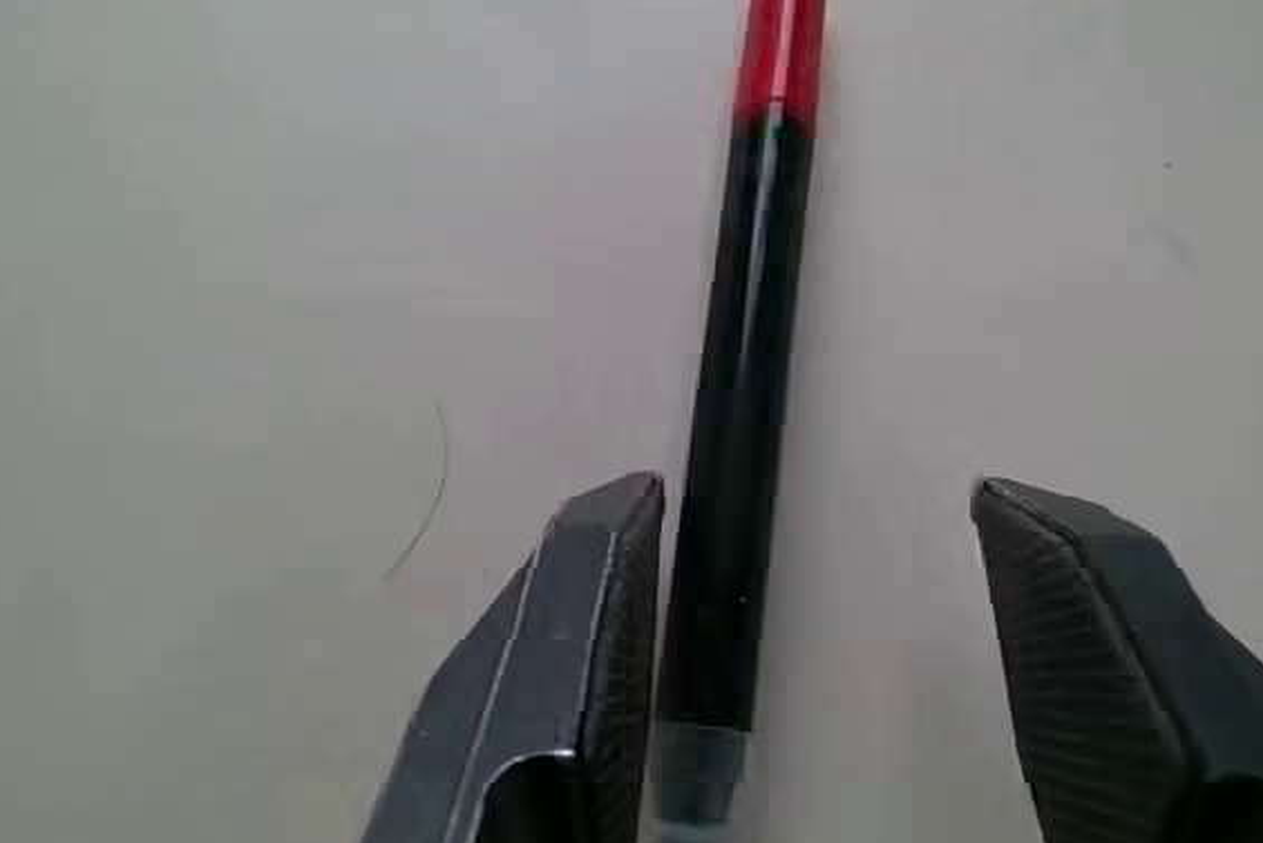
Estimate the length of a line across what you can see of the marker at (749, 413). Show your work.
Real size ≈ 1.1 cm
Edges: (694, 407), (783, 417)
Apparent size = √((783 - 694)² + (417 - 407)²) = 90 px
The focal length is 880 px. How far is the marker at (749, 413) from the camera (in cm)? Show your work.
Distance from the camera = focal length · real size / apparent size = 880 · 1.1 / 90 = 10.8 cm
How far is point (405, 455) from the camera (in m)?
0.115
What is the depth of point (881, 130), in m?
0.130
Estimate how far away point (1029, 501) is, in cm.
9.0
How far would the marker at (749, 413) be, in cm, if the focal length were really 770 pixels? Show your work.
Distance from the camera = focal length · real size / apparent size = 770 · 1.1 / 90 = 9.4 cm
